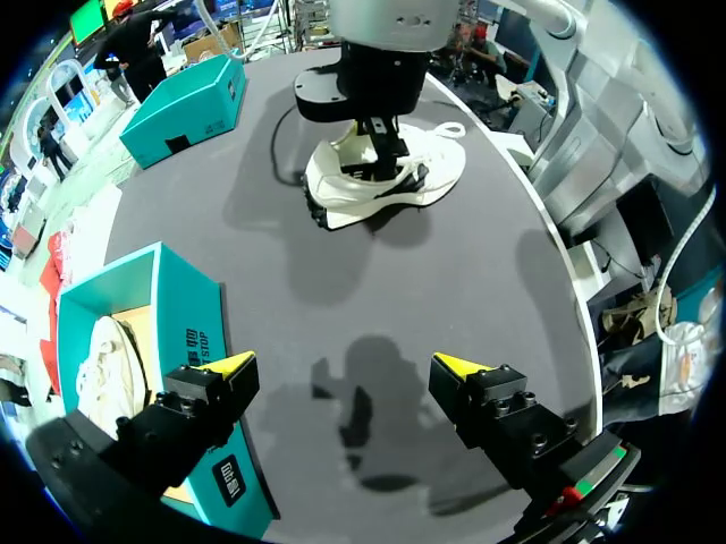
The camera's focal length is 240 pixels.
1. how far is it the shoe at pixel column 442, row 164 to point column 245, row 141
0.410 meters.
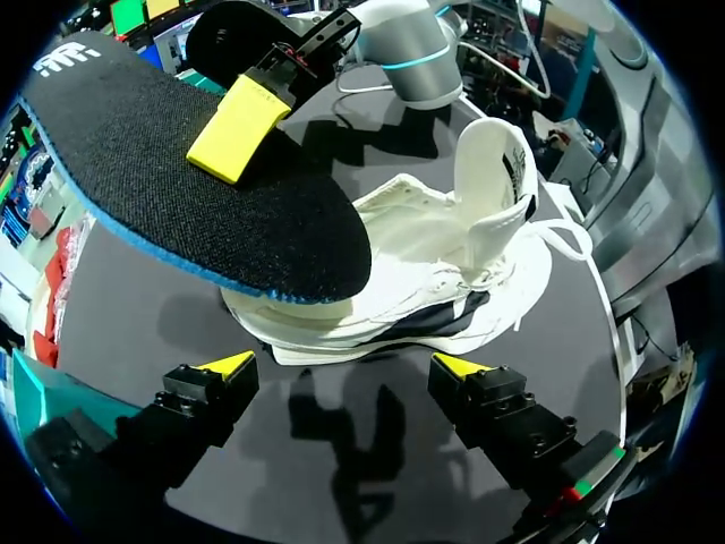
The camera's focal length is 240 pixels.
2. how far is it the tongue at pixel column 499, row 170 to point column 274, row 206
0.102 meters.
